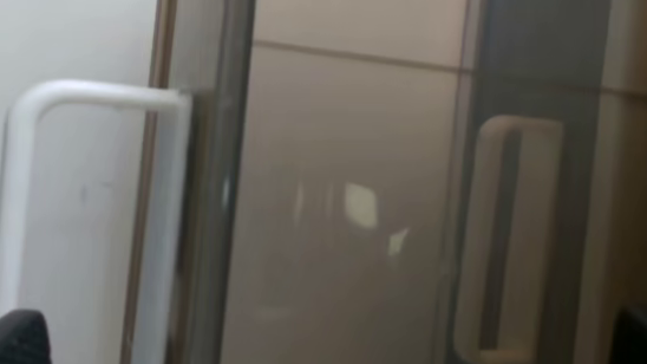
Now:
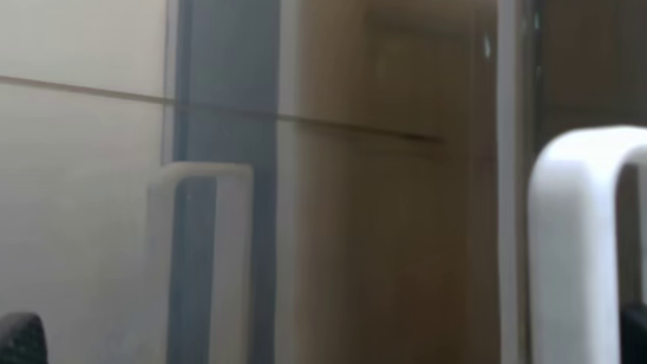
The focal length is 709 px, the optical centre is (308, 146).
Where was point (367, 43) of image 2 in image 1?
out of view
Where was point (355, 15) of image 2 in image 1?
out of view
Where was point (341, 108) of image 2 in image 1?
out of view
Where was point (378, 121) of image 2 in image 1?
out of view
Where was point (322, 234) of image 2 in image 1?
[638, 195]
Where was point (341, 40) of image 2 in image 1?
out of view
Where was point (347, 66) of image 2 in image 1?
out of view
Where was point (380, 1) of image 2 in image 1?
out of view
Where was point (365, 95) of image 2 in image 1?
out of view
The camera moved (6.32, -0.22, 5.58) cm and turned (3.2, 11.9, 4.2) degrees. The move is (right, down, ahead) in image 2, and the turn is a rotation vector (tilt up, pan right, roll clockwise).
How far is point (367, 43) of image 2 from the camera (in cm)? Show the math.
Match in image 1: out of view, so can't triangulate
Depth ≈ 24.4 cm
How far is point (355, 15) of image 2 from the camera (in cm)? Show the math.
Match in image 1: out of view, so can't triangulate
Depth ≈ 24.1 cm
